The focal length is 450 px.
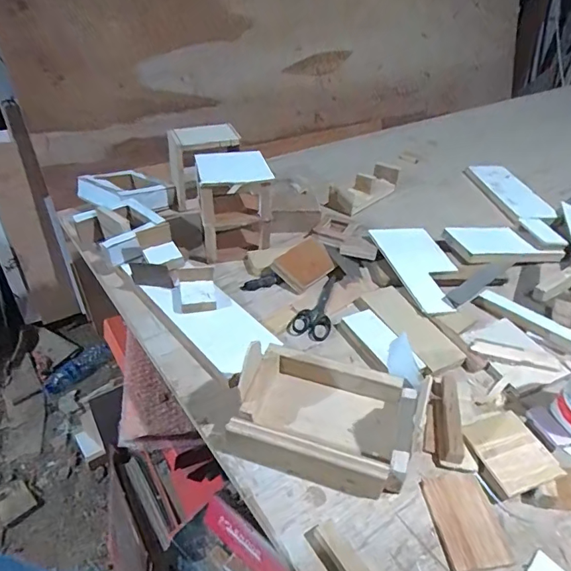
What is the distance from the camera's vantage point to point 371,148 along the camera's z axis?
1198 millimetres

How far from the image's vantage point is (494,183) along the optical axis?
1066mm

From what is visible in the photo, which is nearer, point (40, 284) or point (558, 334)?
point (558, 334)

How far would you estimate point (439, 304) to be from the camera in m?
0.691

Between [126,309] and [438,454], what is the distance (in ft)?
1.699

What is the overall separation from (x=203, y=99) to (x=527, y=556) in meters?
1.593

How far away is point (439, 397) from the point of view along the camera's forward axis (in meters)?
0.565

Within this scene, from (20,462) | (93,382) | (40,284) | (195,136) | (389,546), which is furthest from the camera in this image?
(40,284)

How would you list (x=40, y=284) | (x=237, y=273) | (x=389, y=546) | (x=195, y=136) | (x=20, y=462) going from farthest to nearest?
(x=40, y=284) → (x=20, y=462) → (x=195, y=136) → (x=237, y=273) → (x=389, y=546)

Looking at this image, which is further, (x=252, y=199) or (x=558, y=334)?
(x=252, y=199)

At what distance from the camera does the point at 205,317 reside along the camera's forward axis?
665mm

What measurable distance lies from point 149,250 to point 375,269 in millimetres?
383

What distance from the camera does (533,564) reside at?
0.425 m

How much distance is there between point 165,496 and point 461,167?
3.481 ft

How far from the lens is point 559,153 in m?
1.273

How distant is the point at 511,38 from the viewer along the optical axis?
2.308 meters

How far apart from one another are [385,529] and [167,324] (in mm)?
401

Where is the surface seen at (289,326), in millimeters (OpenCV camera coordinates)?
(5, 61, 668)

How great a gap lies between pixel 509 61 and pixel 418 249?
2134 mm

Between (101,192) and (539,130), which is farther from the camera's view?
(539,130)

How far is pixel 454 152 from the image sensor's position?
1236mm

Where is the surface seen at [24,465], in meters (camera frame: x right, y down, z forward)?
(-0.754, 0.521, 1.296)

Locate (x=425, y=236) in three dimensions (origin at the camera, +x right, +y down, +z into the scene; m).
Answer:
(0.254, -0.089, 0.811)
